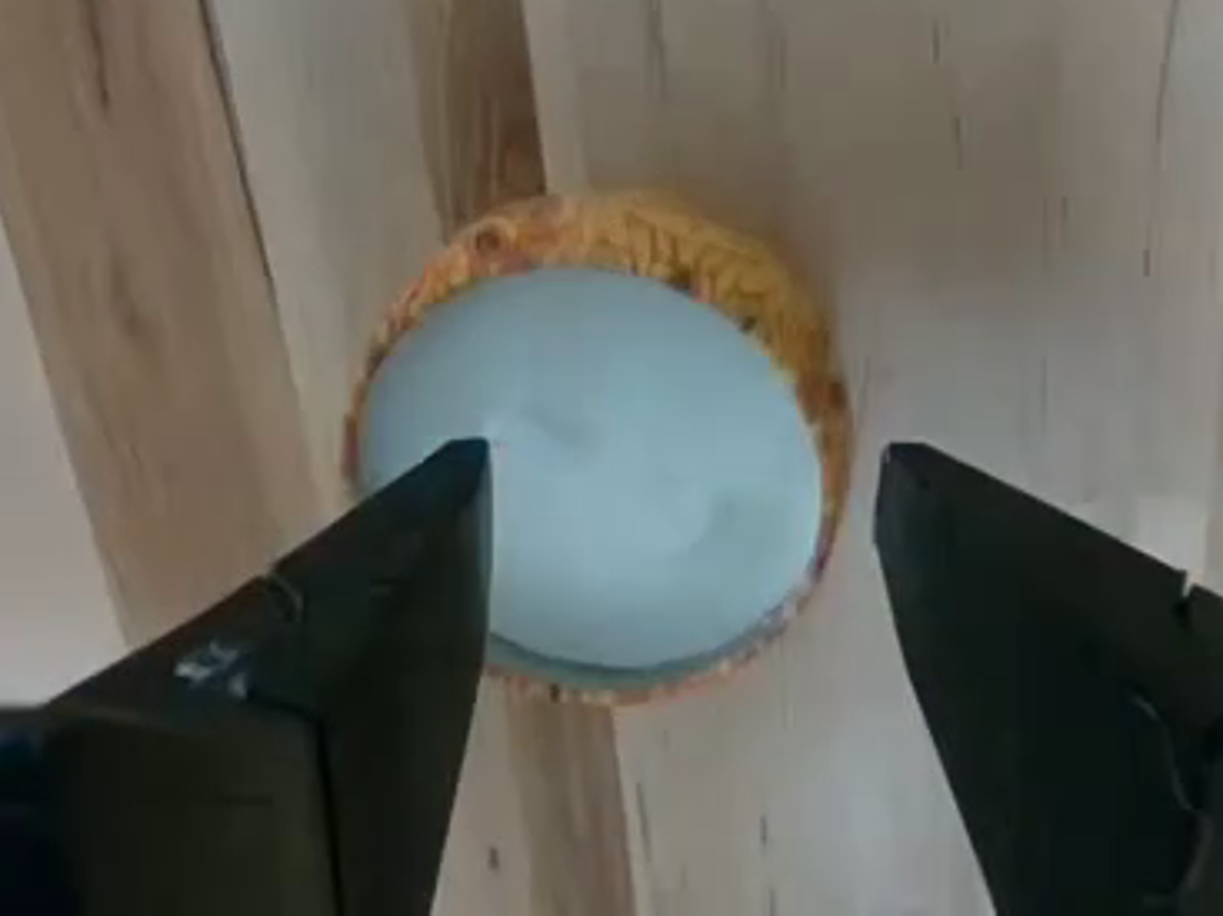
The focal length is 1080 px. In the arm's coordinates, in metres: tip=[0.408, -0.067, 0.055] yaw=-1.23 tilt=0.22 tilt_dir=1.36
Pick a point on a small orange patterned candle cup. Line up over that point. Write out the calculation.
Small orange patterned candle cup: pixel (601, 438)
Going straight down, the gripper lands at: (700, 475)
Gap right in the picture ≈ -0.010 m
Gap up in the picture ≈ 0.004 m
Picture right, in the arm's axes = (cos(yaw), sin(yaw)) = (cos(-1.23), sin(-1.23)) = (0.334, -0.942)
Picture up, in the arm's axes = (-sin(yaw), cos(yaw)) = (0.942, 0.334)
Move = gap right × picture right + gap up × picture up = -0.010 × (0.334, -0.942) + 0.004 × (0.942, 0.334) = (0.000, 0.011) m
Goal = tip + move = (0.408, -0.067) + (0.000, 0.011) = (0.408, -0.056) m
Distance to move = √(0.000² + 0.011²) = 0.011 m
Lined up before moving (within 0.02 m)? 0.011 < 0.02, so yes
